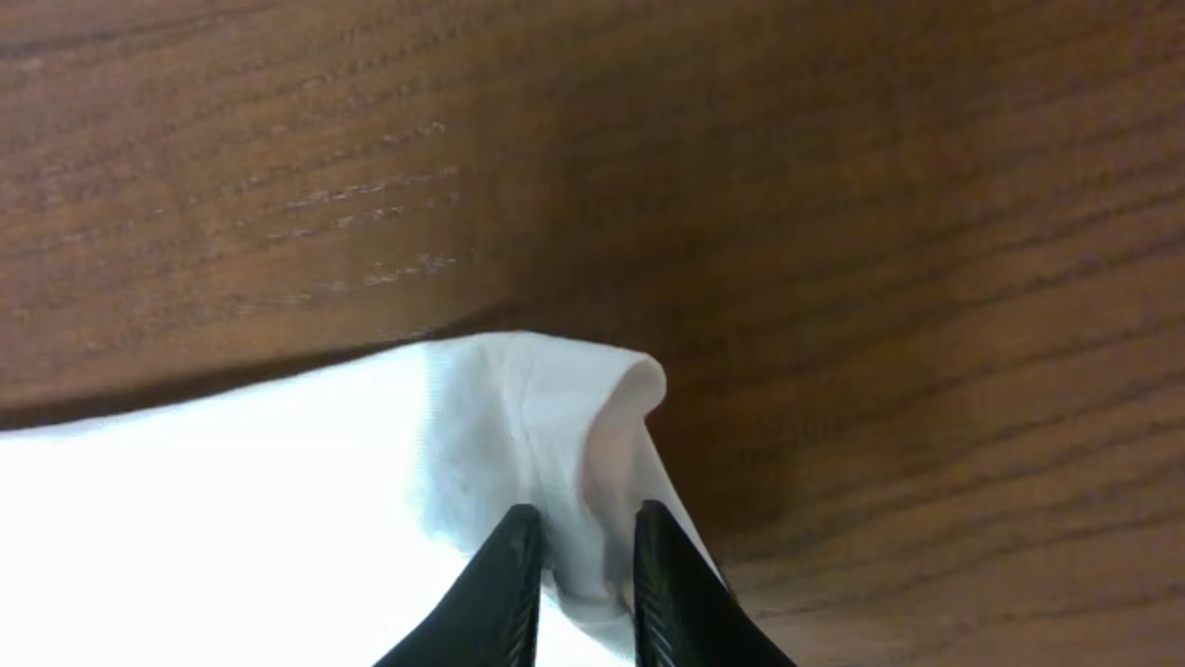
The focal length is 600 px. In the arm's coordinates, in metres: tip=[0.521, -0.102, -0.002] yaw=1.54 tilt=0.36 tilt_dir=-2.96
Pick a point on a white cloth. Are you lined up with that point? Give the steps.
White cloth: at (280, 501)
Where the gripper would land: (588, 538)
Error right in the picture ≈ -0.057 m
Error up in the picture ≈ 0.002 m
Picture right, in the arm's axes = (cos(yaw), sin(yaw)) = (cos(1.54), sin(1.54)) = (0.031, 1.000)
Picture up, in the arm's axes = (-sin(yaw), cos(yaw)) = (-1.000, 0.031)
Move = error right * picture right + error up * picture up = -0.057 * (0.031, 1.000) + 0.002 * (-1.000, 0.031) = (-0.004, -0.057) m
Goal = tip + move = (0.521, -0.102) + (-0.004, -0.057) = (0.517, -0.159) m
Length of the move = sqrt((-0.004)^2 + (-0.057)^2) = 0.057 m
Lined up (within 0.02 m)? 0.057 >= 0.02, so no
